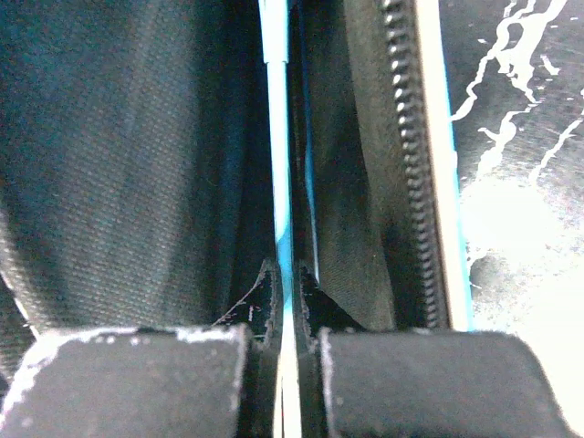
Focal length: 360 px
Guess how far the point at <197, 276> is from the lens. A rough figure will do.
Approx. 0.14 m

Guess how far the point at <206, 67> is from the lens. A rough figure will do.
Approx. 0.14 m

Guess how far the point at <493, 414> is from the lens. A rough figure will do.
Approx. 0.03 m

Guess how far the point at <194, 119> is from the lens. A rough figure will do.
Approx. 0.13 m

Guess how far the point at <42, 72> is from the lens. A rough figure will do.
Approx. 0.09 m

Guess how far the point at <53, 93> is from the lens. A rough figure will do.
Approx. 0.10 m

